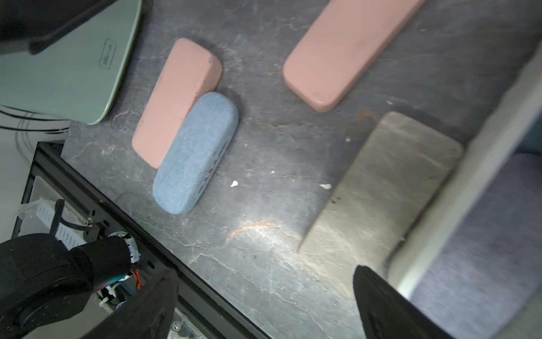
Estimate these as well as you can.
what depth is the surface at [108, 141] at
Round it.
13 in.
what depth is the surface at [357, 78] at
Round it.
7 in.
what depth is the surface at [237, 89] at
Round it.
10 in.
